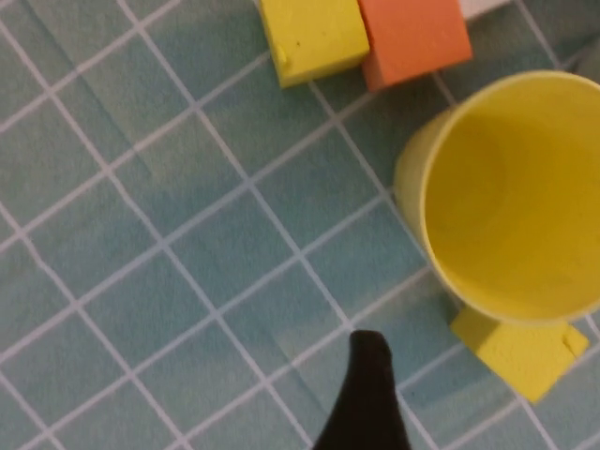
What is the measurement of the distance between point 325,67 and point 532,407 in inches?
7.38

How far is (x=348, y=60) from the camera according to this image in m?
0.225

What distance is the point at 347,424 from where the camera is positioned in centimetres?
8.0

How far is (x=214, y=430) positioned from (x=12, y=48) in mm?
191

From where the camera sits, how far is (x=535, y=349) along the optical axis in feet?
0.772

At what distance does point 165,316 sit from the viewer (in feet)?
0.853

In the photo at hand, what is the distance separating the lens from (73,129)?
0.817 feet

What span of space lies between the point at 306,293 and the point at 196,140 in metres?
0.085

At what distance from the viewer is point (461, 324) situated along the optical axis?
0.260m

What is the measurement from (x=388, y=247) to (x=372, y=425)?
0.614 ft

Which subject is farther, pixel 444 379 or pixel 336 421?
pixel 444 379

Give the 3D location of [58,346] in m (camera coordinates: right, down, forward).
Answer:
(-0.109, 0.051, 0.259)

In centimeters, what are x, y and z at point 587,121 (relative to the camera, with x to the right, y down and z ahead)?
(9.8, -3.8, 19.7)

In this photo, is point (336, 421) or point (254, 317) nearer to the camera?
point (336, 421)

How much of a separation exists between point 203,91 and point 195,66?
11mm

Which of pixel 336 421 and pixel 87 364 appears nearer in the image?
pixel 336 421

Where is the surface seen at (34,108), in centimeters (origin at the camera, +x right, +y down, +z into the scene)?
(-11.5, -5.3, 24.7)

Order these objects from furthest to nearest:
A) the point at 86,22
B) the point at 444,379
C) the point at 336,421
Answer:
the point at 444,379 → the point at 86,22 → the point at 336,421

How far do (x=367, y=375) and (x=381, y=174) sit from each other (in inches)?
6.88

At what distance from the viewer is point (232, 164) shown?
254 millimetres

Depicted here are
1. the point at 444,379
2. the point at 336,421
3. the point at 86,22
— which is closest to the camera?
the point at 336,421

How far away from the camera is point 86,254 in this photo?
25.5 centimetres

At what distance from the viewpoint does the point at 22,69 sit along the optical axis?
0.245m
